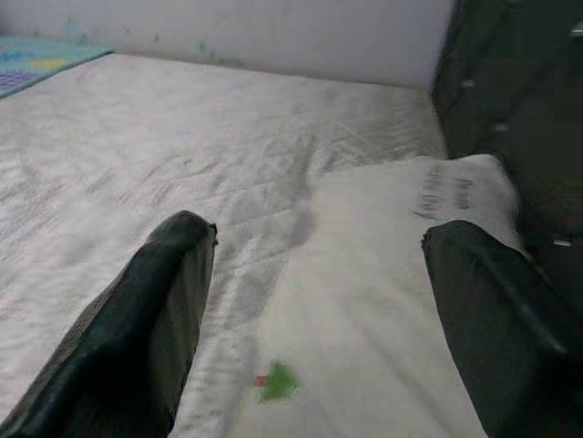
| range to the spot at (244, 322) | 52.1 cm |
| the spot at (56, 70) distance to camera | 123.9 cm |
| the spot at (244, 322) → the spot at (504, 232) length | 35.0 cm |
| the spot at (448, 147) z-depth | 88.2 cm |
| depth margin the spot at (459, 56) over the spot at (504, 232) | 48.1 cm |
